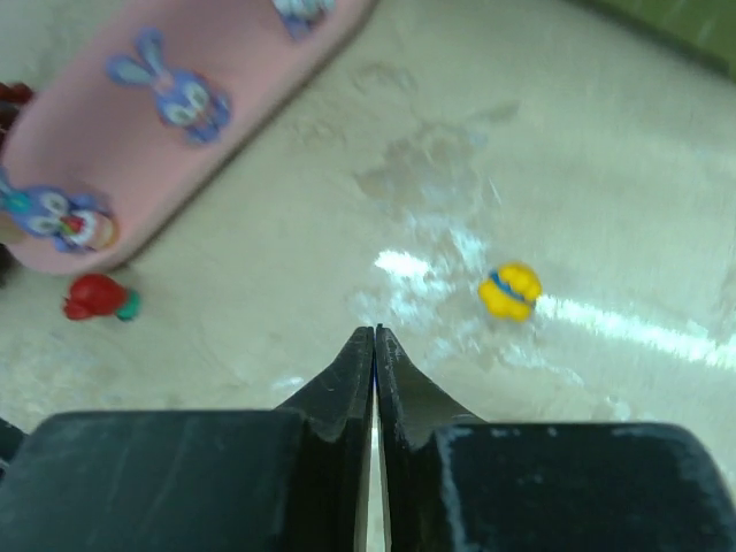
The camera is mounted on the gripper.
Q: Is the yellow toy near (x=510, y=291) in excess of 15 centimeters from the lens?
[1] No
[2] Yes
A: [2] Yes
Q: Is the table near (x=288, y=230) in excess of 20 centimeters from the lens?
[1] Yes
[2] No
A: [1] Yes
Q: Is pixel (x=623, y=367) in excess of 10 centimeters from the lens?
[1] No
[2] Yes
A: [2] Yes
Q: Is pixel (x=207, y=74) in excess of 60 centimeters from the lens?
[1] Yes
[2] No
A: [2] No
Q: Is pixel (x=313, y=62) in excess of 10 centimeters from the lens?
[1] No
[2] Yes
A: [2] Yes
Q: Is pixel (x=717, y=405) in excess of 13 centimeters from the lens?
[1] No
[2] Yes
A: [2] Yes
